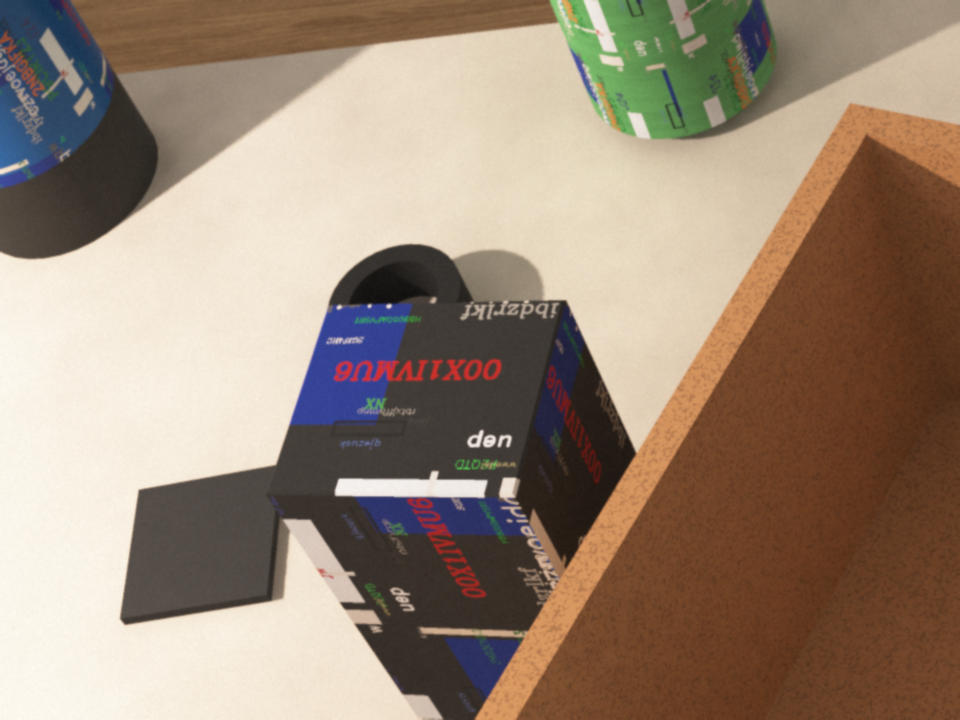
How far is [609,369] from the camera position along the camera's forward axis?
745 millimetres

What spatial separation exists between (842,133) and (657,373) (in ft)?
0.486

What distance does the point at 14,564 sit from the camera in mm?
776

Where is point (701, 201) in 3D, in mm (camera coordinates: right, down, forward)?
(75, -54, 777)

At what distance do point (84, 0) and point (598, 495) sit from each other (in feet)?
5.785

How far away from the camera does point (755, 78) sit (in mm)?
786

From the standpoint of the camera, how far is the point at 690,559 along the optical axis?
1.914 feet

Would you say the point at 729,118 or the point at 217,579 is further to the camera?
the point at 729,118

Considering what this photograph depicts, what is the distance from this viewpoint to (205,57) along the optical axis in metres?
2.175

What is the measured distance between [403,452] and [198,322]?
0.805ft

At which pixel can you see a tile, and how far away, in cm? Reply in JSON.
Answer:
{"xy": [201, 547], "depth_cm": 74.8}

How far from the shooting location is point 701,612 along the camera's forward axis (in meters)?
0.596

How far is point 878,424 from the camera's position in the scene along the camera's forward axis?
2.166 feet

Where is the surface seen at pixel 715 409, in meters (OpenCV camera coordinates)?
(0.059, 0.012, 0.575)

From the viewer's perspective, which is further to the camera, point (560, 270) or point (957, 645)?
point (560, 270)

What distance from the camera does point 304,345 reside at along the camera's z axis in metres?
0.795

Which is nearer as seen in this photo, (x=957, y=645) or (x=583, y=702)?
(x=583, y=702)

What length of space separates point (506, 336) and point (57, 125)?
11.17 inches
